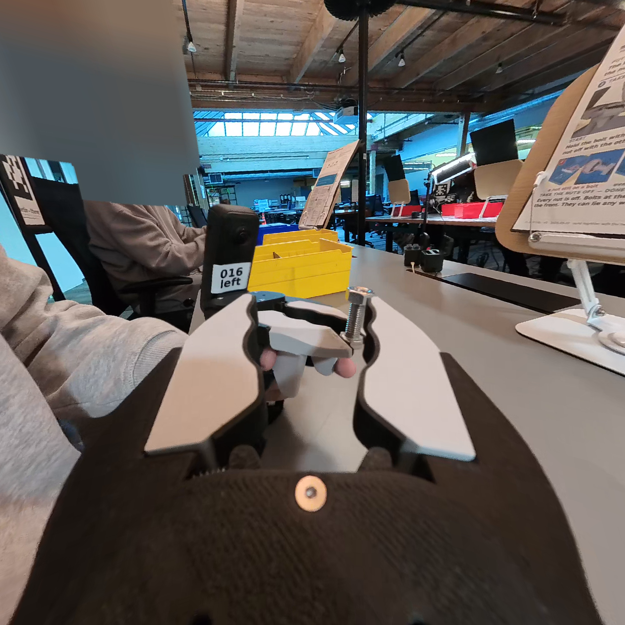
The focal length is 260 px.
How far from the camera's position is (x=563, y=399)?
0.264 m

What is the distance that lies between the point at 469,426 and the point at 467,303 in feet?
1.684

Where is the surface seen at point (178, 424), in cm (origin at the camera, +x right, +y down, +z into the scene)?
(-3.4, 2.9, 6.7)

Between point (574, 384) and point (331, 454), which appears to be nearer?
point (331, 454)

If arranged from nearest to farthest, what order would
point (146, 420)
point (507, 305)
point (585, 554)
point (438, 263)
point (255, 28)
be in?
point (146, 420)
point (585, 554)
point (507, 305)
point (438, 263)
point (255, 28)

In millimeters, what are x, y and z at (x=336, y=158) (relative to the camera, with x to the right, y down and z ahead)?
(123, -800, 1364)

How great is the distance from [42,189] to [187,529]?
46.65 inches

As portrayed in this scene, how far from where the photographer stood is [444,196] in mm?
2972

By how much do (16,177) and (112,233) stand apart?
22.7cm

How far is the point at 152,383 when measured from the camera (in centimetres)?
7.8

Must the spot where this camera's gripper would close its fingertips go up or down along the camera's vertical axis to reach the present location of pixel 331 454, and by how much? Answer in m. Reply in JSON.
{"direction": "down", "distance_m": 0.129}

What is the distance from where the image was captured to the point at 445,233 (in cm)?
219.0

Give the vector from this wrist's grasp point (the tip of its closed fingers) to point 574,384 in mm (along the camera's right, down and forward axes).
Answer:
(282, 84, 136)

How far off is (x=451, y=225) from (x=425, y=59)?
4.969 metres

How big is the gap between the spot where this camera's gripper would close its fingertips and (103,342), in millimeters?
270

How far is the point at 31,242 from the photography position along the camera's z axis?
2.254 ft

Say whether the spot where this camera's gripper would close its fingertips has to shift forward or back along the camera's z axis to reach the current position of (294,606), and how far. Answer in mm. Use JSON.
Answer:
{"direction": "back", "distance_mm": 107}

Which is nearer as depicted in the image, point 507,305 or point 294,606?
point 294,606

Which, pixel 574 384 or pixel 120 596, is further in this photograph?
pixel 574 384

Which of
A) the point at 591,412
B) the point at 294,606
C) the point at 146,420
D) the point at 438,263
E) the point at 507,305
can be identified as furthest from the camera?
the point at 438,263

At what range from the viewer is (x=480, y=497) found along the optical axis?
54 mm

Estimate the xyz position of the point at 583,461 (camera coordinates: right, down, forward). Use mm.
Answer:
(210, 116, 203)

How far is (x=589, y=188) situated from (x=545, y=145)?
101mm

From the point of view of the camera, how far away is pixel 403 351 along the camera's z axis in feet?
0.304

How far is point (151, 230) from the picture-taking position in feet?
2.964

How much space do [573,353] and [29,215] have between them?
116.2cm

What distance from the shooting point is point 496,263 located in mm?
2550
